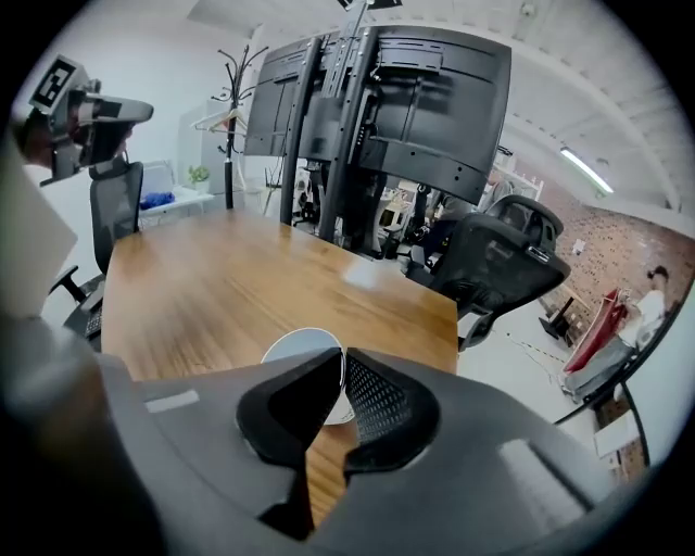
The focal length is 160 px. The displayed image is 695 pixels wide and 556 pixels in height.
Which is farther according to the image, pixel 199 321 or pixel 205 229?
pixel 205 229

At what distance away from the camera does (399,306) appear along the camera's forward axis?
0.322 metres

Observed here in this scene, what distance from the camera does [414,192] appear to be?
227.1 centimetres

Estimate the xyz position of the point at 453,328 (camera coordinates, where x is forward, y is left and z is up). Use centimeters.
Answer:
(29.2, -22.0, -11.4)

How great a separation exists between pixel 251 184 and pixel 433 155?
1.996 meters

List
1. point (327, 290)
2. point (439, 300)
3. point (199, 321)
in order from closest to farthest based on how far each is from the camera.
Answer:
point (199, 321)
point (327, 290)
point (439, 300)

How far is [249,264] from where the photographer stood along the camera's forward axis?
0.344 metres

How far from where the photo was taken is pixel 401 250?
2.331 meters

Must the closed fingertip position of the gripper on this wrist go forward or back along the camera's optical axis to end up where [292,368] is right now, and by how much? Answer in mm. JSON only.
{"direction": "back", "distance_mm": 30}

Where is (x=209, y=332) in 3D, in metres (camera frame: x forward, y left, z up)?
(0.188, 0.198, -0.086)

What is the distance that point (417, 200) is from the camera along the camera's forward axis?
2104 millimetres

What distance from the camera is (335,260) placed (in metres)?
0.438

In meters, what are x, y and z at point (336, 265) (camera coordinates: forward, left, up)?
(0.415, 0.026, 0.020)

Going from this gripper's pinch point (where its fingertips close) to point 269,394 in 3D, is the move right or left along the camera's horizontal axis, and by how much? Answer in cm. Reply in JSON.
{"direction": "left", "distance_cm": 2.4}

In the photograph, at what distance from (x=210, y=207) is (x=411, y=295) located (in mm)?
1659

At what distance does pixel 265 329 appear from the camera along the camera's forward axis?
0.221 m

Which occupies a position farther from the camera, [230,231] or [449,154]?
[230,231]

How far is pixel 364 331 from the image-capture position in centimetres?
25.6

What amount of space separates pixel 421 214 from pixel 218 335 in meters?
2.504

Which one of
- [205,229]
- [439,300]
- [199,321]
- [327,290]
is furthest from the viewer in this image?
[205,229]

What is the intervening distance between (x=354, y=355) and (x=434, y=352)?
0.218 metres

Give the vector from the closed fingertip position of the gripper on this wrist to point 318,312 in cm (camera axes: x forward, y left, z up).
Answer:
(16.6, 4.0, -1.4)

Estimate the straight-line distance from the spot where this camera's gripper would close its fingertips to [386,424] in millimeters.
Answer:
55

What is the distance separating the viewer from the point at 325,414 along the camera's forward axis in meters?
0.087

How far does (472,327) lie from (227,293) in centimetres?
86.7

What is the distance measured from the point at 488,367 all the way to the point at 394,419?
151.3 cm

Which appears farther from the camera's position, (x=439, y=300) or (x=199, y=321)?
(x=439, y=300)
